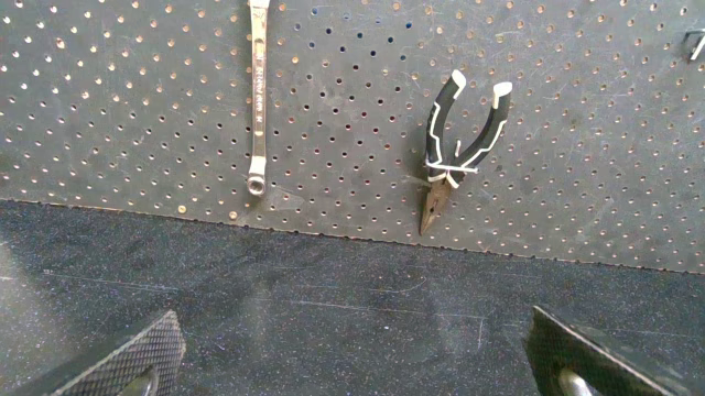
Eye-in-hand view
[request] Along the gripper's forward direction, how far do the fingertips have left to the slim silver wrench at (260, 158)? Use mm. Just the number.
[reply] 237
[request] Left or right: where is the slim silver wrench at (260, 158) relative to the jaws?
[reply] left
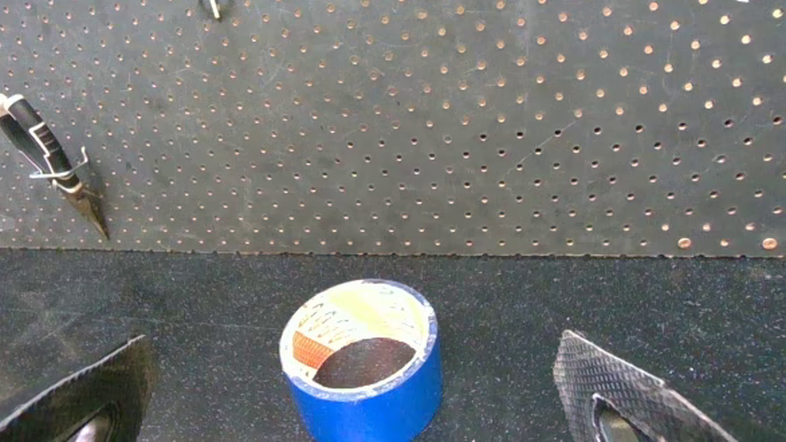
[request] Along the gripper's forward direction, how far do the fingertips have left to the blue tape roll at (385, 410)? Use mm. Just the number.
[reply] 73
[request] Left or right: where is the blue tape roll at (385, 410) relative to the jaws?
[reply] right
